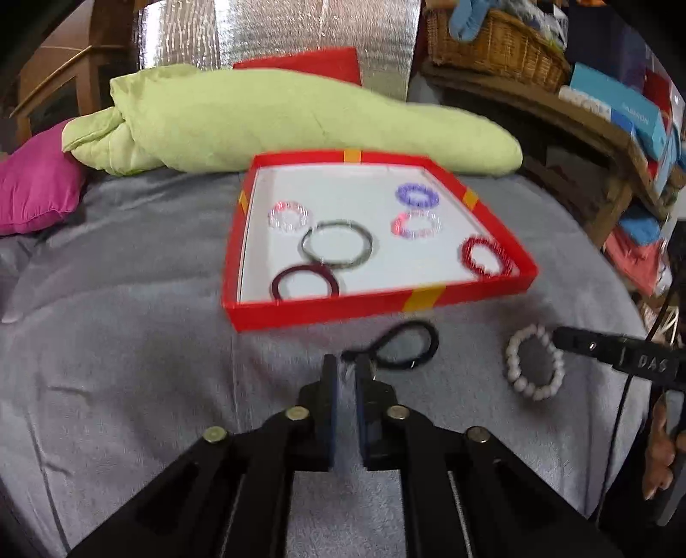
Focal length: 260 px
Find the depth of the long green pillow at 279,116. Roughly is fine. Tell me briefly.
I'd estimate 292 mm.
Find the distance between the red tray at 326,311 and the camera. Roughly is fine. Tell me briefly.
172 mm or so.
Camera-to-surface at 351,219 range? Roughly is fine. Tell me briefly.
Estimated at 263 mm.
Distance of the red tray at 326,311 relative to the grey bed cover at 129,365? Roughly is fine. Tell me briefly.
About 158 mm.
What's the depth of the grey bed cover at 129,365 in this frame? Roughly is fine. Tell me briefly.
I'd estimate 144 mm.
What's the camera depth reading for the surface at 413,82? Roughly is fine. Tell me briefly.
About 764 mm.
